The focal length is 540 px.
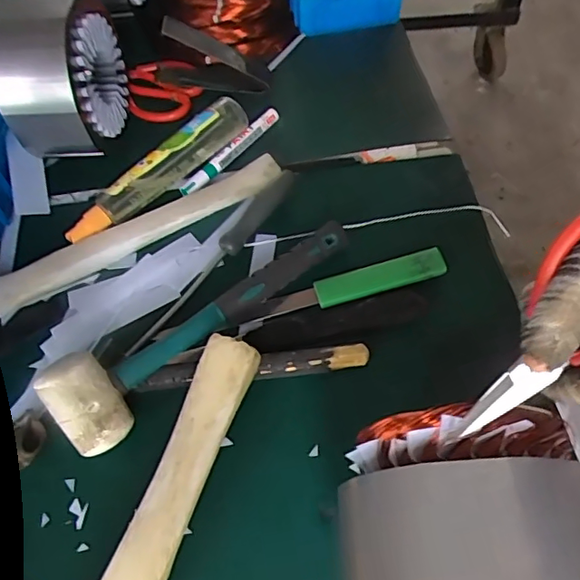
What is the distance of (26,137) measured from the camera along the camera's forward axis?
1.645 feet

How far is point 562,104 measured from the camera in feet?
4.90

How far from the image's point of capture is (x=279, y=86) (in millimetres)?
673

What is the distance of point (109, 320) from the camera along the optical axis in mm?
489

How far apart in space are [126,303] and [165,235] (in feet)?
0.25

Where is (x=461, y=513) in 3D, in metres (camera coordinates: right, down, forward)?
(0.083, 0.108, 0.259)

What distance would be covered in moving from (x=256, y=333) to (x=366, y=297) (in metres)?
0.10

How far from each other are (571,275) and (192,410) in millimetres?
264

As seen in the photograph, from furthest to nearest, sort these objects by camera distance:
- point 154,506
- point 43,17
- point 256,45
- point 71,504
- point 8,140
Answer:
point 256,45
point 8,140
point 43,17
point 71,504
point 154,506

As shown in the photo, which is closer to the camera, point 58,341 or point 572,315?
point 572,315

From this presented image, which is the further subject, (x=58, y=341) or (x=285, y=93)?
(x=285, y=93)

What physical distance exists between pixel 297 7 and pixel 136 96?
21.5cm

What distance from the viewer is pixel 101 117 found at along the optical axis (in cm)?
52.1

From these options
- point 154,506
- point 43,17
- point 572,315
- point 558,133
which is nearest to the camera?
point 572,315

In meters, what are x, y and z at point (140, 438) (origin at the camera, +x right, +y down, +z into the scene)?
(-0.122, 0.121, 0.437)

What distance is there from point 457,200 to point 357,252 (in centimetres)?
13.1

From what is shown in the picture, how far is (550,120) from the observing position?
1.47 m

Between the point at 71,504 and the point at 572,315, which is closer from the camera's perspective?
the point at 572,315

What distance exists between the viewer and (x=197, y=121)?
54.1 centimetres

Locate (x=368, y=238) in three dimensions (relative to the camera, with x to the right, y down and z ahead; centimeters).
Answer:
(7.4, -4.8, 50.6)

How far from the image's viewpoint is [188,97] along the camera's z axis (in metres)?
0.60

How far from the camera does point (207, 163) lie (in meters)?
0.55

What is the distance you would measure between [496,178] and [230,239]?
113.3cm
